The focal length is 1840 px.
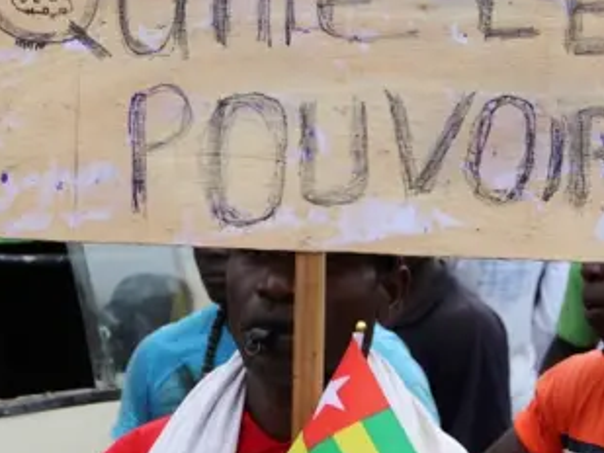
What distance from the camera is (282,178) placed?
2.36m

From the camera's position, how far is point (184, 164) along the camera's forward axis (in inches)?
92.7

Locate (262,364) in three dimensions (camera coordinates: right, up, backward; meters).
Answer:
(-0.05, -0.17, -2.32)

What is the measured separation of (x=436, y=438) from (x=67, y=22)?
71 centimetres

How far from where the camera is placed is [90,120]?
2355 millimetres

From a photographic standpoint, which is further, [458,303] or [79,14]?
[458,303]

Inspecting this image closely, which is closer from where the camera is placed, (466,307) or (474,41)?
(474,41)

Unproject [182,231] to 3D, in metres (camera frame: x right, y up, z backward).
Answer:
(-0.15, -0.01, -2.34)

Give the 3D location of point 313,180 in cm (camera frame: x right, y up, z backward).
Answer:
(1, 6, -235)

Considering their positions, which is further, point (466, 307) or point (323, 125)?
point (466, 307)

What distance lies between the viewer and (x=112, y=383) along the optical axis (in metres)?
4.60

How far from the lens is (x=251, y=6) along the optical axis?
2.36 metres

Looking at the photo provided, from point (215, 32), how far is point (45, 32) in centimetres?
22

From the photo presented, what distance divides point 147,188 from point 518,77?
0.50 metres

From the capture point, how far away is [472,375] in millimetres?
4411

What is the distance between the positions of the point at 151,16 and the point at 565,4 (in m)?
0.53

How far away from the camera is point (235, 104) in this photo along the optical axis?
2353 mm

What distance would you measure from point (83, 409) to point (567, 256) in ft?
7.53

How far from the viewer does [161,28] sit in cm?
237

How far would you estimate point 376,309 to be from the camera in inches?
96.5

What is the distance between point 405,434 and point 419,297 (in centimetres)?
230
